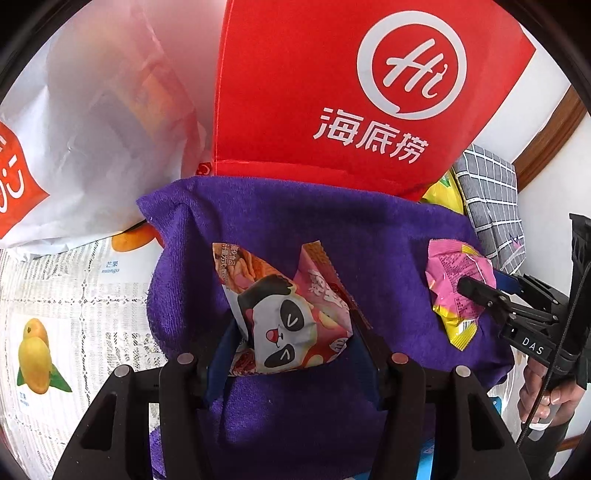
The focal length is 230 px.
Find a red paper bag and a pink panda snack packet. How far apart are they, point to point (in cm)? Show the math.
Red paper bag: at (364, 95), depth ≈ 10.9 cm
Pink panda snack packet: at (294, 324), depth ≈ 9.6 cm
Gap across the image ≈ 13.6 cm
Depth gap = 10.9 - 9.6 = 1.3 cm
Straight-line distance = sqrt(gap across the image^2 + depth gap^2) = sqrt(13.6^2 + 1.3^2) = 13.7 cm
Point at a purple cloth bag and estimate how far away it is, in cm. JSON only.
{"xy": [302, 424], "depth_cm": 12.0}
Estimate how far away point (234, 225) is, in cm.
16.8
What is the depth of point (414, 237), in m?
0.221
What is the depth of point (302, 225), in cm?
18.6
